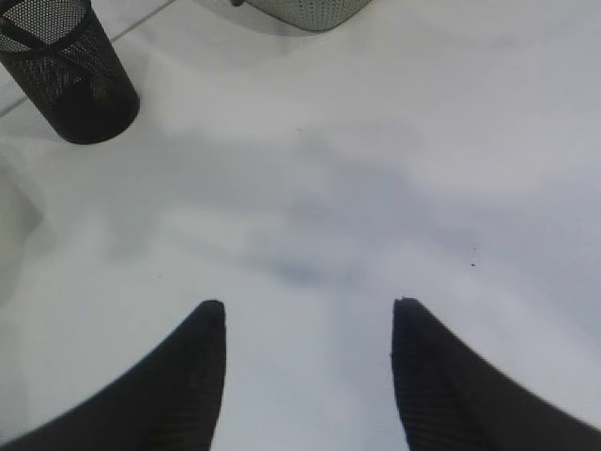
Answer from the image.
The spot at (406,23) appears at a camera distance of 18.5 inches.
Of the spot at (53,396) and the spot at (196,29), the more remote from the camera is the spot at (196,29).
Of the spot at (74,256) and the spot at (325,388), the one sitting further away is the spot at (74,256).
The camera depth at the spot at (386,189) is 14.5 inches.
By my estimate, the spot at (23,357) is 12.6 inches from the camera.
